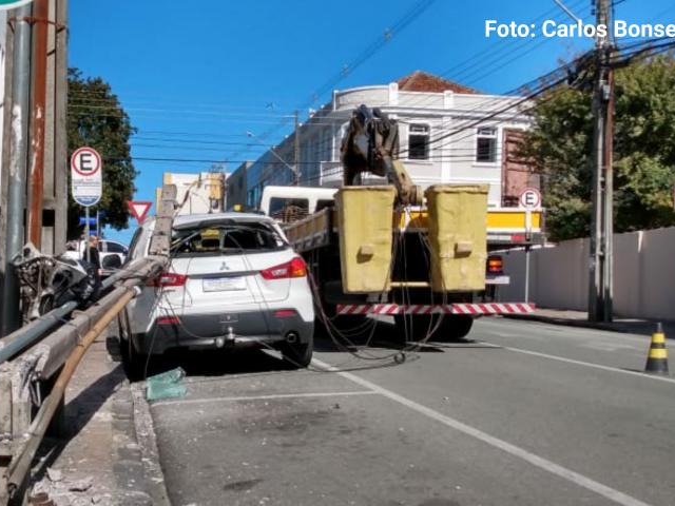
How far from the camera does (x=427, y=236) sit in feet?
38.9

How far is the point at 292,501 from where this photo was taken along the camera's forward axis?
17.1 feet

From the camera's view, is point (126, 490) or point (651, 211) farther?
point (651, 211)

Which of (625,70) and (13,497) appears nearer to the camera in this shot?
(13,497)

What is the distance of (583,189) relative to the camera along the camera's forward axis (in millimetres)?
28307

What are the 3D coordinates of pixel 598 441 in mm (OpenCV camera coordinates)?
(2011, 1451, 6666)

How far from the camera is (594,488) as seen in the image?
5.40 meters

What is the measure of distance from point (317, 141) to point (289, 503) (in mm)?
40628

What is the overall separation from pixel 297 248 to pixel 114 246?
18.0m

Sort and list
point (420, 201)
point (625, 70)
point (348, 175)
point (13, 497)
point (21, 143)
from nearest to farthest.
point (13, 497), point (21, 143), point (420, 201), point (348, 175), point (625, 70)

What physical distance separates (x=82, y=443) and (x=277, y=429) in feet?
5.25

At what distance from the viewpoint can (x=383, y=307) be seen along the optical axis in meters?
11.9

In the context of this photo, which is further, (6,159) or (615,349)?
(615,349)

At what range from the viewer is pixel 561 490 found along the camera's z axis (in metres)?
5.36

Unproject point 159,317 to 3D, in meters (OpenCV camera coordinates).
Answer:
(-1.86, 0.68, 8.91)

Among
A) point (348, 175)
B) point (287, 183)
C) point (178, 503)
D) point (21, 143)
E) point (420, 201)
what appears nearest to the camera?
point (178, 503)

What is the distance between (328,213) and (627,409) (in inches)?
216

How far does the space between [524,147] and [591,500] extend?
27.6 m

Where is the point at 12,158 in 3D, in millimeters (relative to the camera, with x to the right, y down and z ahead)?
(-2366, -686, 6172)

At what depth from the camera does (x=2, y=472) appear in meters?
3.97

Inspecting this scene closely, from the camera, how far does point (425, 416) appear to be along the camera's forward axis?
300 inches

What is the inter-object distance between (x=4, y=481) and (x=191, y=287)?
5218 mm

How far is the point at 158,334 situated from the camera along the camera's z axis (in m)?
8.93
